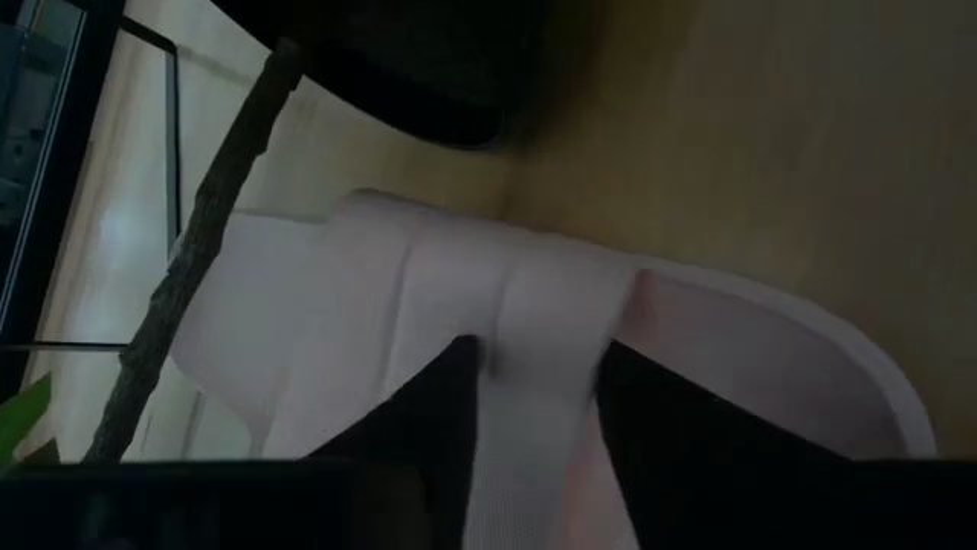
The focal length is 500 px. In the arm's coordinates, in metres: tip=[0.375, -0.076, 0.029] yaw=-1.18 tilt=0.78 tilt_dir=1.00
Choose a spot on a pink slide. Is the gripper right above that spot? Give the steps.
Pink slide: pixel (519, 330)
Going straight down, the gripper lands at: (542, 366)
Gap right in the image ≈ -0.005 m
Gap up in the image ≈ 0.009 m
Image right, in the arm's axes = (cos(yaw), sin(yaw)) = (cos(-1.18), sin(-1.18)) = (0.381, -0.925)
Image up, in the arm's axes = (-sin(yaw), cos(yaw)) = (0.925, 0.381)
Move = gap right · image right + gap up · image up = -0.005 · (0.381, -0.925) + 0.009 · (0.925, 0.381) = (0.006, 0.008) m
New position = tip + move = (0.375, -0.076) + (0.006, 0.008) = (0.381, -0.068) m
Distance to move = √(0.006² + 0.008²) = 0.010 m
Lined up (within 0.02 m)? 0.010 < 0.02, so yes
